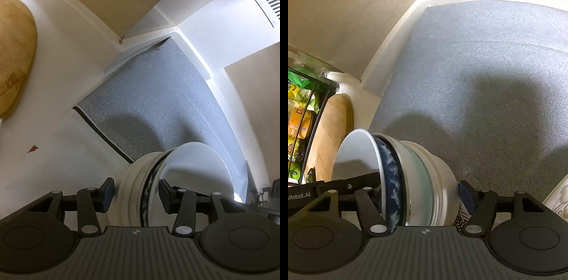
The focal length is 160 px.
> the depth at the white inner bowl seen at (x=198, y=168)? Give it in centimeters. Return JSON.
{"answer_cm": 18.7}
> Order the grey mat seen at (x=155, y=101) and the point at (x=215, y=120) by distance to the camera: which is closest? Return JSON.
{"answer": "grey mat seen at (x=155, y=101)"}
> Estimate the distance between the camera and the point at (x=206, y=121). Give it in centimeters. Return JSON.
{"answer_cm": 36.1}
> If you stretched a string from the point at (x=87, y=35) straight to the white inner bowl seen at (x=198, y=168), how long would it be? Give it in centimeters. Return JSON.
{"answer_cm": 22.8}
> Guess how far the point at (x=87, y=35) is from the lens. Give it in centimeters. Return JSON.
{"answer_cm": 18.8}
> distance from the grey mat seen at (x=155, y=101) to the point at (x=128, y=146)? Give it in centimeters. Return JSON.
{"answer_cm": 9.9}
> How far is the point at (x=267, y=86) located from the point at (x=226, y=23)? Give it in centimeters. Return JSON.
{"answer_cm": 27.9}
